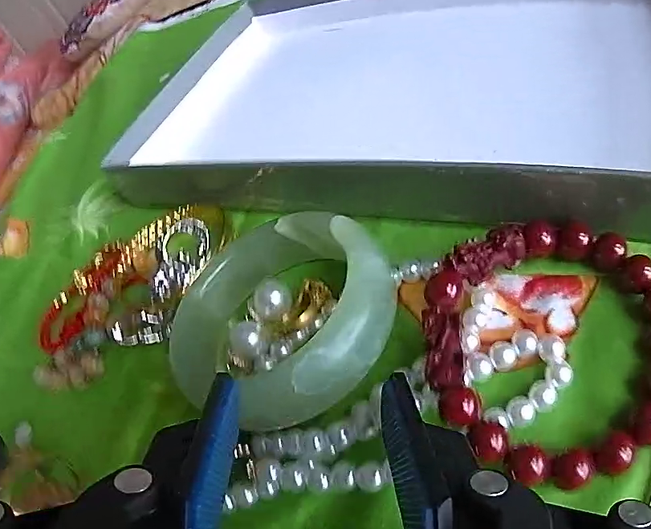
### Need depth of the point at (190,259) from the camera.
approximately 19.0 cm

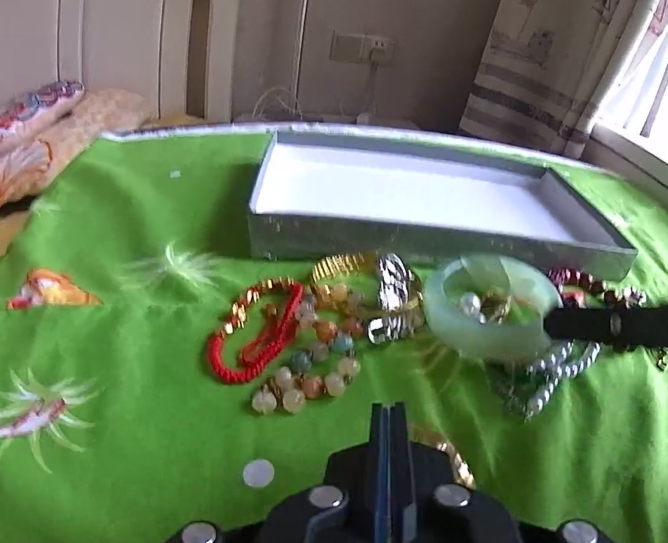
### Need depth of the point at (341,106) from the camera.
approximately 110.2 cm

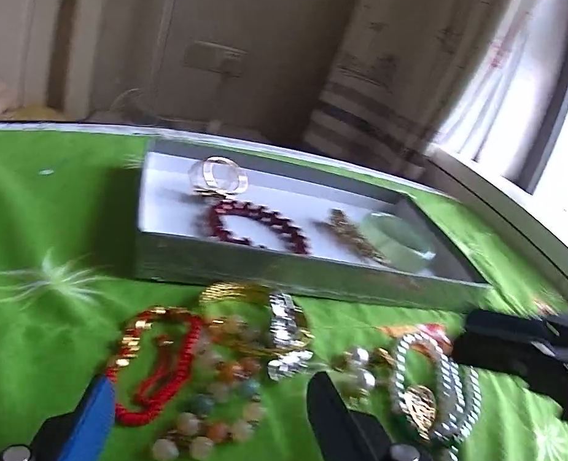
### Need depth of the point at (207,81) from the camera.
approximately 105.1 cm

